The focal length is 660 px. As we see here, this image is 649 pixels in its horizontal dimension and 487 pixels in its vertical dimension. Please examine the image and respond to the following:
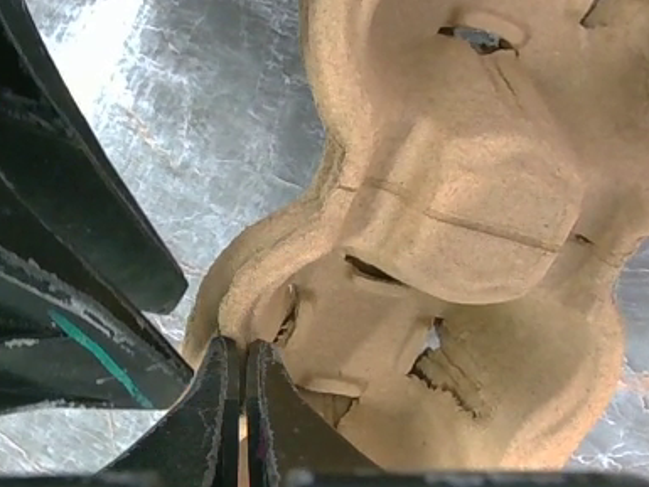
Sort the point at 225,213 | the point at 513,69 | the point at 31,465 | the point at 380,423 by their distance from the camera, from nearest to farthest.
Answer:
the point at 513,69 → the point at 380,423 → the point at 225,213 → the point at 31,465

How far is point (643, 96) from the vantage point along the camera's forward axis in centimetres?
14.5

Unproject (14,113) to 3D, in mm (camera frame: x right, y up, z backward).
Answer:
(-51, 21, -104)

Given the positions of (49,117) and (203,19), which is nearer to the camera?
(49,117)

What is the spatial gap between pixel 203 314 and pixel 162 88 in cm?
11.2

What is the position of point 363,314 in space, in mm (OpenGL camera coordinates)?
(10, -19, -174)

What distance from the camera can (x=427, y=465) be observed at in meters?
0.186

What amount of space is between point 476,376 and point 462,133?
8.0cm

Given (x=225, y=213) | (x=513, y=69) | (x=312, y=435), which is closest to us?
(x=312, y=435)

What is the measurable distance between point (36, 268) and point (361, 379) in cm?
11.1

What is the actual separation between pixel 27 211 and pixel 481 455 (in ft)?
0.439

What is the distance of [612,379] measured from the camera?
167 millimetres

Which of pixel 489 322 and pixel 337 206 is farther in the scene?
pixel 489 322

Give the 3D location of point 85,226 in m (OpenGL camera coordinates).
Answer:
(-0.044, 0.003, -0.117)

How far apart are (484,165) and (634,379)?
155mm

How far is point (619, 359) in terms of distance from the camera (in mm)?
165

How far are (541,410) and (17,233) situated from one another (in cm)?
13.3

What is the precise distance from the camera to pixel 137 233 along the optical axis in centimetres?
14.0

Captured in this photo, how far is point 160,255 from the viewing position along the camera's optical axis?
148 millimetres

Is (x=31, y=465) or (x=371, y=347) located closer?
(x=371, y=347)

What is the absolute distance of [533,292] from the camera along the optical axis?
6.50 inches

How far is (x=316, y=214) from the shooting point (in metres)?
0.132

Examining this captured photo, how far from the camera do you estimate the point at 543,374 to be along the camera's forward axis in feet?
0.561
